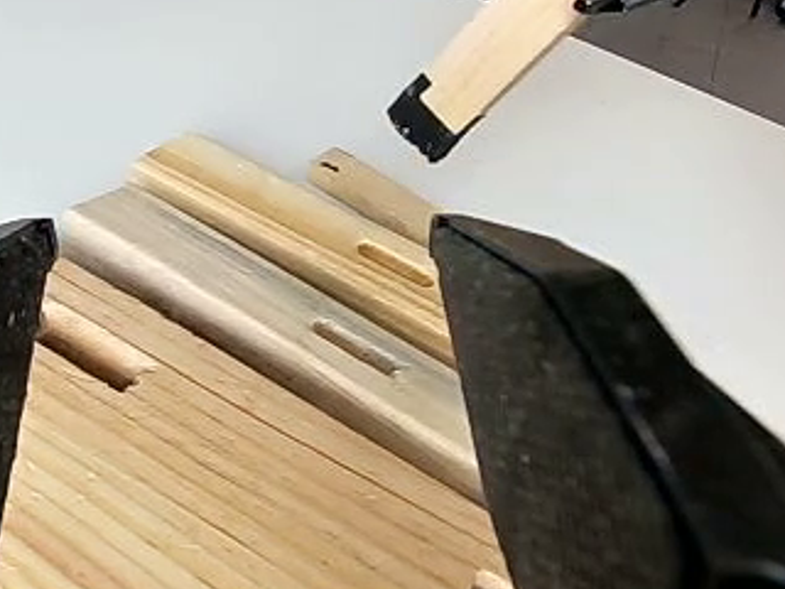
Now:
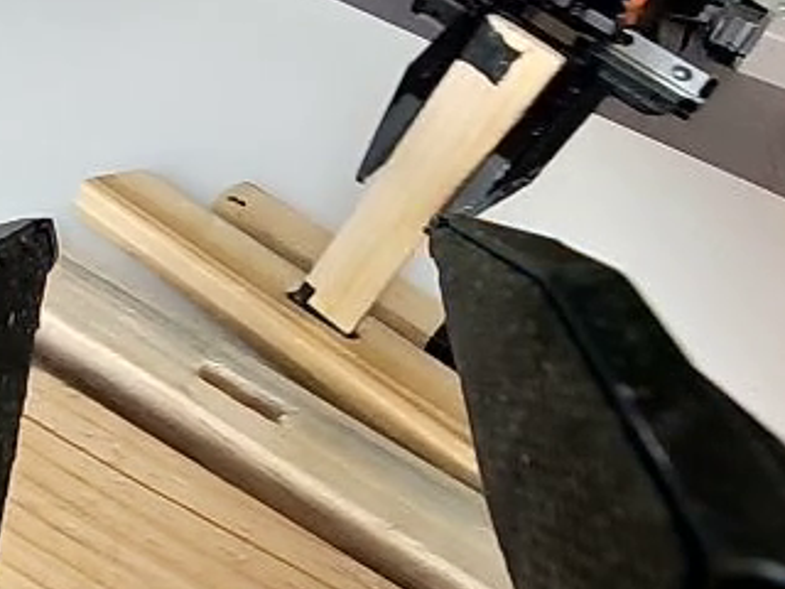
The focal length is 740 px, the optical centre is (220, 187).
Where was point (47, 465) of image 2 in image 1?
[185, 405]
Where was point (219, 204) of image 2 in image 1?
[312, 171]
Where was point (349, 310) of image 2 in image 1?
hidden
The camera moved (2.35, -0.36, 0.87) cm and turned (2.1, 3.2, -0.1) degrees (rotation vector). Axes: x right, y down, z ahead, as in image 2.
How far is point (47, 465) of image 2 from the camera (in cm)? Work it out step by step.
Same point in image 1: (185, 405)
Lens distortion: small
Corrected for the turn = (185, 405) rotated by (-2.1, -3.2, 0.1) degrees = (142, 436)
Parallax in x = 142 - 47 = 95 px
Pixels from centre = 142 - 220 = -78 px
Depth = (focal length * move right - pixels from centre * move ahead) / parallax = (740 * 2.35 - (-78) * 0.87) / 95 = (1739 - (-67.86)) / 95 = 1806.86 / 95 = 19.0 cm
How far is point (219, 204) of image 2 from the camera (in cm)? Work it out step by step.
Same point in image 1: (312, 171)
Lens distortion: small
Corrected for the turn = (312, 171) rotated by (-2.1, -3.2, 0.1) degrees = (270, 198)
Parallax in x = 270 - 219 = 51 px
Pixels from centre = 270 - 220 = 50 px
Depth = (focal length * move right - pixels from centre * move ahead) / parallax = (740 * 2.35 - 50 * 0.87) / 51 = (1739 - 43.5) / 51 = 1695.5 / 51 = 33.2 cm
